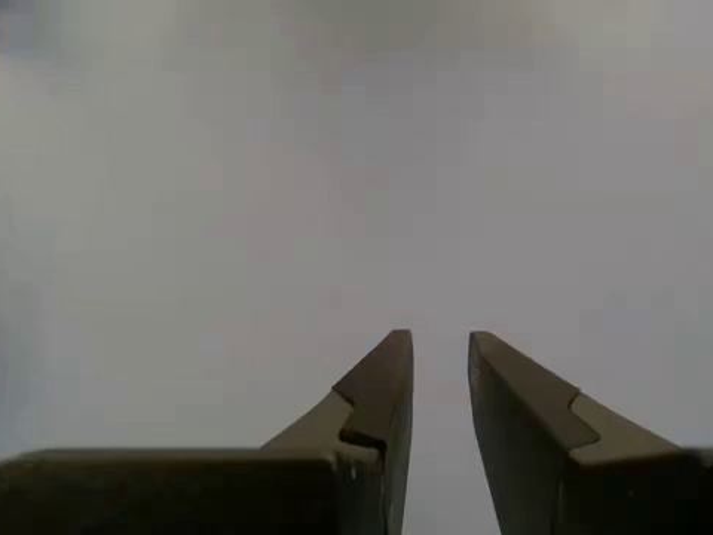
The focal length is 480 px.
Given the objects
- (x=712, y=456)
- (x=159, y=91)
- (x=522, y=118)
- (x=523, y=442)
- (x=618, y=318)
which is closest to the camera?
(x=712, y=456)

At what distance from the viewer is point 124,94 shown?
0.367m

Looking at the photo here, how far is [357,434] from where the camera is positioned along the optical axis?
61 millimetres

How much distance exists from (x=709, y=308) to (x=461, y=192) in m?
0.124

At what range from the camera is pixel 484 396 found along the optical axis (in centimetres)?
8.8

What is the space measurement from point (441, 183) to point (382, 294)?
0.075m

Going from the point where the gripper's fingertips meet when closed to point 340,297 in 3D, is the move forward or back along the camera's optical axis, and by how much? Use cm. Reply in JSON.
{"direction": "forward", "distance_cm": 11.9}

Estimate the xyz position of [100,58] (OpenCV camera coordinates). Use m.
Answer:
(-0.207, -0.170, 0.406)

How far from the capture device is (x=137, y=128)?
1.109 feet

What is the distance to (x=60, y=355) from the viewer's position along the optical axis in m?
0.240

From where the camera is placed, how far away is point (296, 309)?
0.228 meters

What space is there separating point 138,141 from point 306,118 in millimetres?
114

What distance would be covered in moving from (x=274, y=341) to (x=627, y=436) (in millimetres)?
177

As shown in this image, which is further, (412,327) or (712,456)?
(412,327)

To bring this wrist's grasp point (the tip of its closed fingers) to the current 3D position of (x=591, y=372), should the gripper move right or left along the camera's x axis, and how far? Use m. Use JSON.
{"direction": "right", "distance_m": 0.075}

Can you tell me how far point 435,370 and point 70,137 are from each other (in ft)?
0.997

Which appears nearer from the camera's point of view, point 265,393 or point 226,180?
point 265,393

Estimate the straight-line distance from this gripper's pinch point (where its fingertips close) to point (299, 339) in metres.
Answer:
0.120

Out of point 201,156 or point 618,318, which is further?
point 201,156

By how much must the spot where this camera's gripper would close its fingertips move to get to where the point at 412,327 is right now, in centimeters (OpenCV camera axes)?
(0.6, 0.7, 10.3)

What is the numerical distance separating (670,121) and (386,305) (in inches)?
7.42

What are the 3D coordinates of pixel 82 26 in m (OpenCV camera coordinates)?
(-0.244, -0.215, 0.446)

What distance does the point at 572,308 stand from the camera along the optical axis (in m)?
0.201

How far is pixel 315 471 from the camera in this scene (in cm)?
3.5

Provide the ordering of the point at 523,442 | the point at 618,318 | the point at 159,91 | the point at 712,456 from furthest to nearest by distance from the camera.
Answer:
the point at 159,91, the point at 618,318, the point at 523,442, the point at 712,456

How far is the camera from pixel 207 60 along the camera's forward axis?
0.375 metres

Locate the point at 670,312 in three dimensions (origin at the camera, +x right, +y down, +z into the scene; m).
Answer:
(0.131, 0.019, 0.191)
